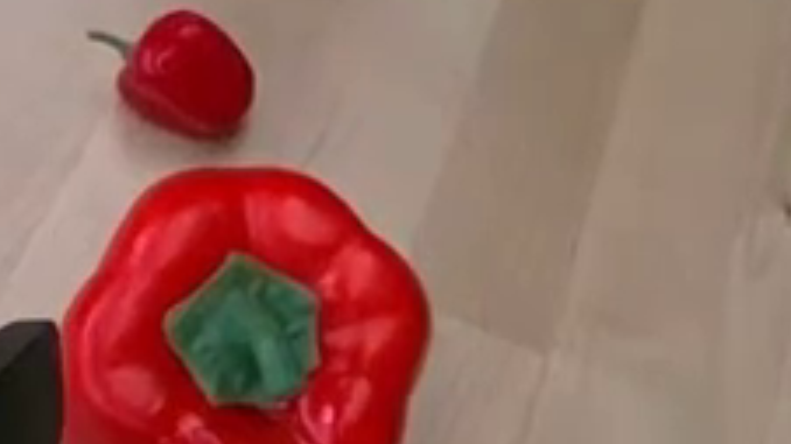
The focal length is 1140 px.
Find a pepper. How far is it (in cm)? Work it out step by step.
Position in the image: (243, 344)
Edge pixels: (92, 272), (401, 438)
Apparent size = √((401 − 92)² + (438 − 272)²) = 351 px
True size ≈ 6.8 cm
Depth = focal length × true size / apparent size = 1140 × 6.8 / 351 = 22.1 cm
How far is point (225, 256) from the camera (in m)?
0.220
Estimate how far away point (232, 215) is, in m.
0.224
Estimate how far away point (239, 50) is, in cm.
31.3
